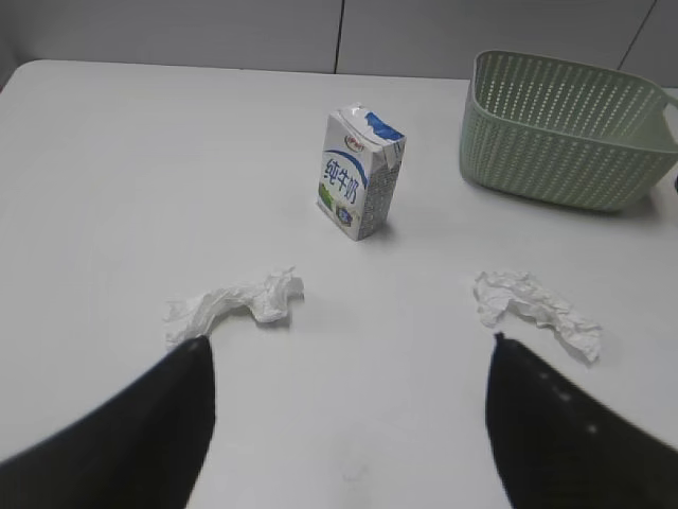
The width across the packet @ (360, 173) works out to 71 millimetres.
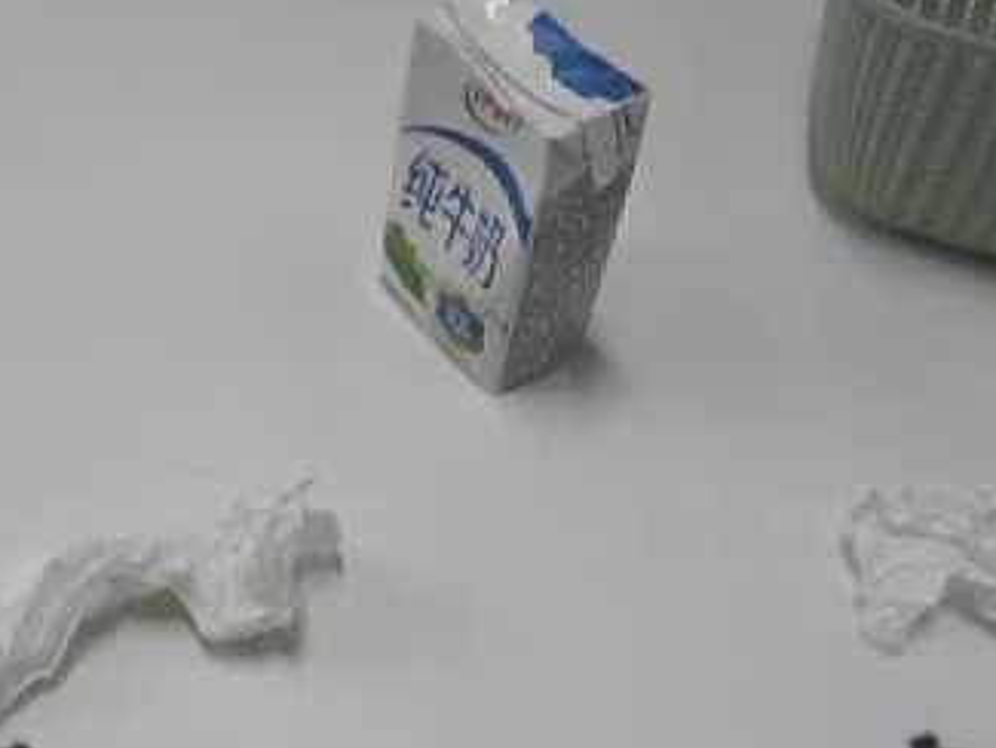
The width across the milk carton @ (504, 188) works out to 70 millimetres.
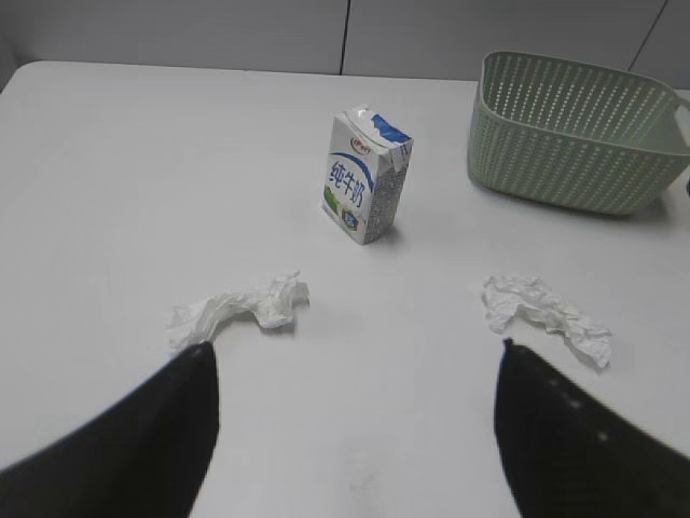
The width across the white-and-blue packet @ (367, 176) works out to 69 millimetres.
